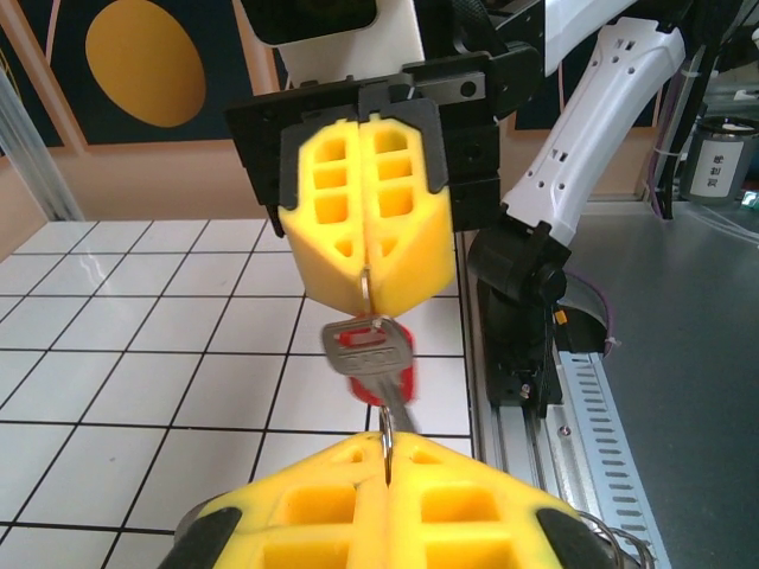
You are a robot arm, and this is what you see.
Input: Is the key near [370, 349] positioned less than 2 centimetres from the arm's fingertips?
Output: No.
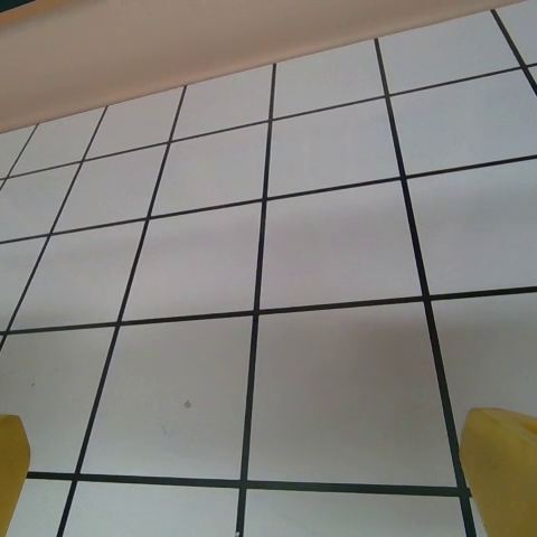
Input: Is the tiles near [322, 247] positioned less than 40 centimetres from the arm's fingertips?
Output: Yes.
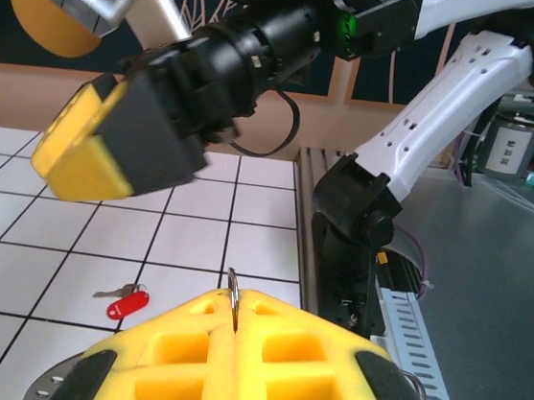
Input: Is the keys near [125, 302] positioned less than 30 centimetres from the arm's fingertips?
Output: No.
